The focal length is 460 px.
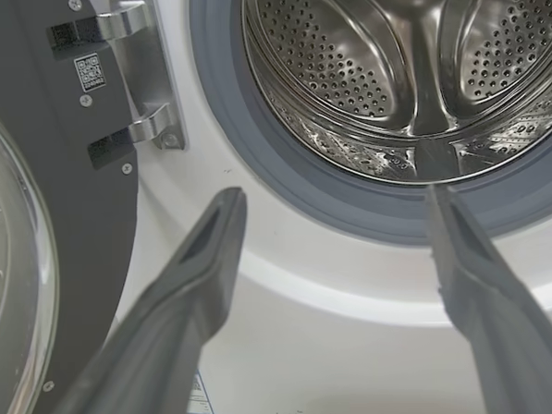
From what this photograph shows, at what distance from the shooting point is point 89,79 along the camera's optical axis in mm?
294

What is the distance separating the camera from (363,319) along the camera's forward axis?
431mm

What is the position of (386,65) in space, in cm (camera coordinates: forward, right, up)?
(67.9, 17.0, 22.0)

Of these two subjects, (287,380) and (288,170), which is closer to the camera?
(288,170)

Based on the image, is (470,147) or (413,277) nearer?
(413,277)

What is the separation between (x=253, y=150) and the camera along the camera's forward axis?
0.373 metres

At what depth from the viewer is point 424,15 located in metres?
0.621

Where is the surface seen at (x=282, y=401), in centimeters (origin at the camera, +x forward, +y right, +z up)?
(53.9, 0.9, -22.1)

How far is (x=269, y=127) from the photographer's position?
0.388 metres

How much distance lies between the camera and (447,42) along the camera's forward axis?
2.089 ft

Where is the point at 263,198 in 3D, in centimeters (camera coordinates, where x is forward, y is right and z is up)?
(40.0, -1.0, 0.8)

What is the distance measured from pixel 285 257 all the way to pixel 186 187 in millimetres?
110

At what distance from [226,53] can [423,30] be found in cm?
42.0

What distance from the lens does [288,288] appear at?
0.436 meters

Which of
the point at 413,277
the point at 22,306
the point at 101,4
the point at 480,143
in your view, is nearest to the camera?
the point at 22,306

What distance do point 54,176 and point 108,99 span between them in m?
0.059

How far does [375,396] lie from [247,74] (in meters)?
0.364

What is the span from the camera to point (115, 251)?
0.345 metres

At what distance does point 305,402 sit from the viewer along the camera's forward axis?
53.3cm

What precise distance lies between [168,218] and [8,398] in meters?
0.190

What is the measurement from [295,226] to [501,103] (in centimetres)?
45.4

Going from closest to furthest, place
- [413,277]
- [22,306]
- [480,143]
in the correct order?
[22,306]
[413,277]
[480,143]

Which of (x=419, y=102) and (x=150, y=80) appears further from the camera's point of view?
(x=419, y=102)
